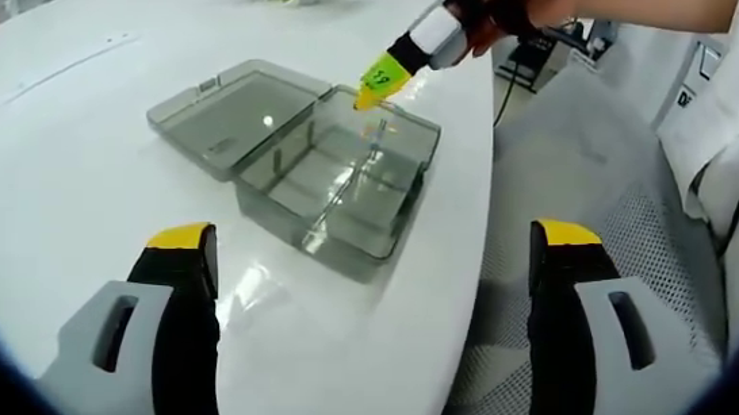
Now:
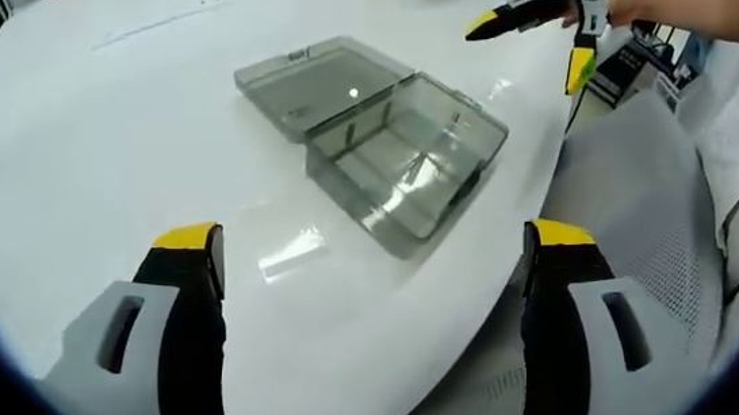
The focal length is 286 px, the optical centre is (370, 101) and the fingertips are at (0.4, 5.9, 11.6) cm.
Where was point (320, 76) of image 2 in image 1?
[236, 104]
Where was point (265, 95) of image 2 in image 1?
[182, 133]
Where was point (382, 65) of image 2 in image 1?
[297, 84]
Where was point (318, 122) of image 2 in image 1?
[243, 154]
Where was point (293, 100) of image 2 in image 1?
[212, 135]
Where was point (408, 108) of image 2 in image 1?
[331, 124]
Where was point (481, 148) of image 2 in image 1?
[415, 151]
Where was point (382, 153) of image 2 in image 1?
[314, 175]
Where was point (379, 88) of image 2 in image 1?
[300, 108]
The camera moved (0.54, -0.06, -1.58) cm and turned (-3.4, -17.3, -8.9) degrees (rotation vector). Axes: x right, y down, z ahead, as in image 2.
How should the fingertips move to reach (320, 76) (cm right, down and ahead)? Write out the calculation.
In image 1: (236, 104)
Lens distortion: too large to triangulate
Estimated depth ≈ 29.9 cm
Right of the camera = (x - centre x) * depth / focal length = (320 - 370) * 29.9 / 286 = -5.2 cm
Down from the camera = (y - centre y) * depth / focal length = (76 - 101) * 29.9 / 286 = -2.6 cm
Offset = (right, down, depth) - fingertips = (-5.2, -2.6, 29.9) - (0.4, 5.9, 11.6) = (-5.6, -8.5, 18.3) cm
Between the fingers? no
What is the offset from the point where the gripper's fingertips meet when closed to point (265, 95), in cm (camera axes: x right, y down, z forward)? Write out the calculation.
In image 1: (182, 133)
Lens distortion: too large to triangulate
Estimated depth ≈ 25.5 cm
Right of the camera ≈ -9.7 cm
Down from the camera ≈ -0.5 cm
Offset = (right, down, depth) - fingertips = (-9.7, -0.5, 25.5) - (0.4, 5.9, 11.6) = (-10.1, -6.4, 13.9) cm
Between the fingers? no
